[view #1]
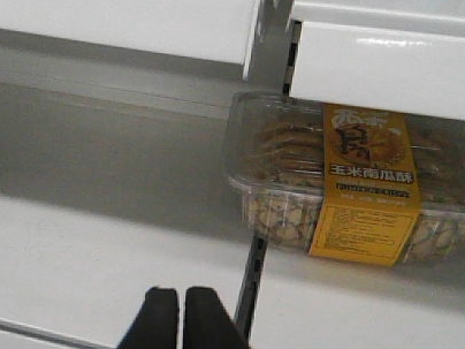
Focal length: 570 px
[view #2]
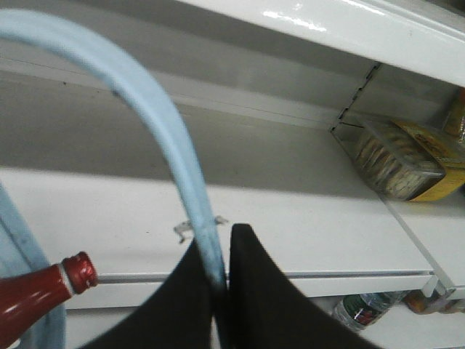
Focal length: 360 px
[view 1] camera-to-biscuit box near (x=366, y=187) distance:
46.2 cm
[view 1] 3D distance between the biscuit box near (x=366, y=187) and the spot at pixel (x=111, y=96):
37.4 cm
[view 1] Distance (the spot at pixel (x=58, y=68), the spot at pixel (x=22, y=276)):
31.6 cm
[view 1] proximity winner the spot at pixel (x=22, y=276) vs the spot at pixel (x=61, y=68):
the spot at pixel (x=22, y=276)
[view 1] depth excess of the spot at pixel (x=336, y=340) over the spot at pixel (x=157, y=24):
20.7 cm
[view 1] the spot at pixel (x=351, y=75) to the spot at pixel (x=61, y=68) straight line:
56.0 cm
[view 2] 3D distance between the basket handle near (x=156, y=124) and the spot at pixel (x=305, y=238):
42.5 cm
